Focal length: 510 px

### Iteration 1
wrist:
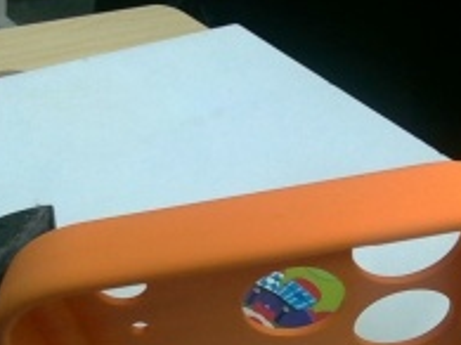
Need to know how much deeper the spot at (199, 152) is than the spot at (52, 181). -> Roughly 59 mm farther from the camera.
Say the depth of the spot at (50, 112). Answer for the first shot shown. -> 356 mm, roughly.
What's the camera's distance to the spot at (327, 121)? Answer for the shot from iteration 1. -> I'd say 445 mm.

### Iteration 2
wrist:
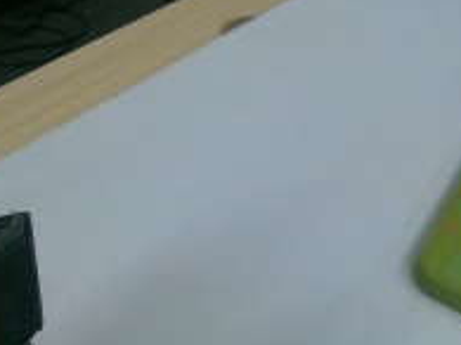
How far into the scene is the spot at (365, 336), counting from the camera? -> 248 mm from the camera.
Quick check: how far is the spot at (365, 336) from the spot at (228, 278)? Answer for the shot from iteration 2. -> Around 76 mm.
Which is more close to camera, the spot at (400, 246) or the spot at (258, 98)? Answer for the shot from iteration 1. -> The spot at (400, 246), by the look of it.
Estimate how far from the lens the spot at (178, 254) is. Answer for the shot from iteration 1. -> Somewhere near 64 mm.
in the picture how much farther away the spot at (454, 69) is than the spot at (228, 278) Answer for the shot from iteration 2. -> That's about 117 mm.
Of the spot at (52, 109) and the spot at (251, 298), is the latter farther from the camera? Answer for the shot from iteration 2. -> no
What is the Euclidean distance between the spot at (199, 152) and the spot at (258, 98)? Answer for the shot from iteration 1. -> 104 mm or so.
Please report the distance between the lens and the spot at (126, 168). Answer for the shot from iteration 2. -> Maybe 325 mm.
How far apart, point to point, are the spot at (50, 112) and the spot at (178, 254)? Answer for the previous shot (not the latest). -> Straight line: 319 mm.
